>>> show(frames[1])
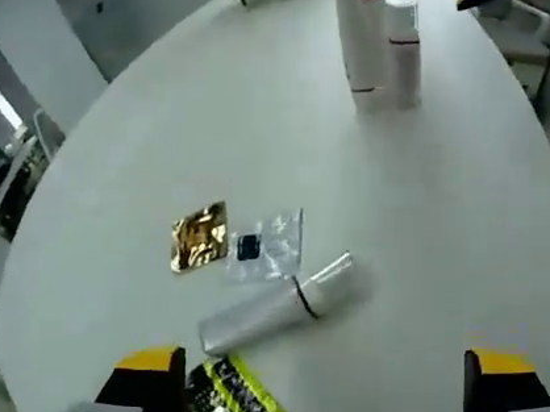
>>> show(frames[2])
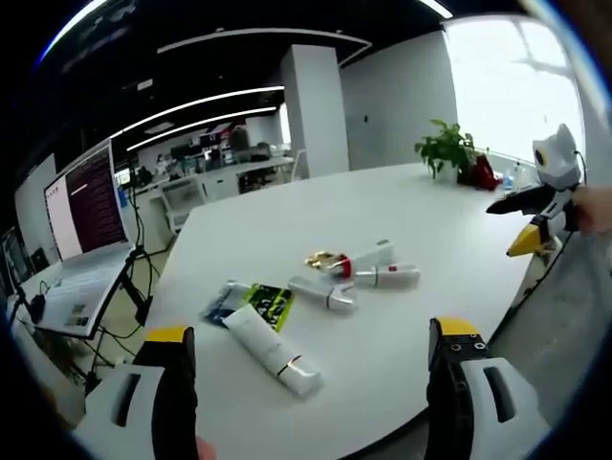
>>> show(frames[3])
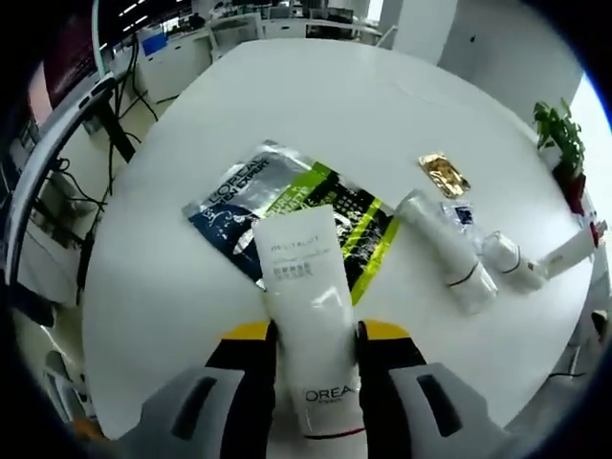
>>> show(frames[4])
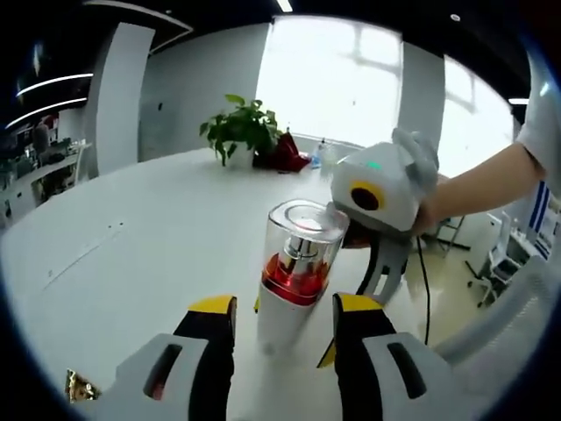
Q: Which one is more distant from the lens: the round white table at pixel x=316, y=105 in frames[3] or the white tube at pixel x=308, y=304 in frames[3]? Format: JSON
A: {"estimate": "round white table"}
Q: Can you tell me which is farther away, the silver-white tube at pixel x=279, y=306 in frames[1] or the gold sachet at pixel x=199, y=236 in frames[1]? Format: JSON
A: {"estimate": "gold sachet"}
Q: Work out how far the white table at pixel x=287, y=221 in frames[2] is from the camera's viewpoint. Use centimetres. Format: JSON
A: {"estimate_cm": 67.9}
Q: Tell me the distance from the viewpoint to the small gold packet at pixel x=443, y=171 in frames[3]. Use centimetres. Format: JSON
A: {"estimate_cm": 20.3}
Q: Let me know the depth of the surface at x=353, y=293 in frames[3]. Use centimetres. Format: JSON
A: {"estimate_cm": 13.6}
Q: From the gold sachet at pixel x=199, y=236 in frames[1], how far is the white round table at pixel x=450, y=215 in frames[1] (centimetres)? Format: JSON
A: {"estimate_cm": 22.6}
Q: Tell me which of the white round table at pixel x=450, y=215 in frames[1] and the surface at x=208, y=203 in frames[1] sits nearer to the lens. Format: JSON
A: {"estimate": "white round table at pixel x=450, y=215 in frames[1]"}
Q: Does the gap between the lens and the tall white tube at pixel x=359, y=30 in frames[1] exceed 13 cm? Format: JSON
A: {"estimate": true}
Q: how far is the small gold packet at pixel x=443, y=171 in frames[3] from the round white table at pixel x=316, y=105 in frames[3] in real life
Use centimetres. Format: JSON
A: {"estimate_cm": 19.2}
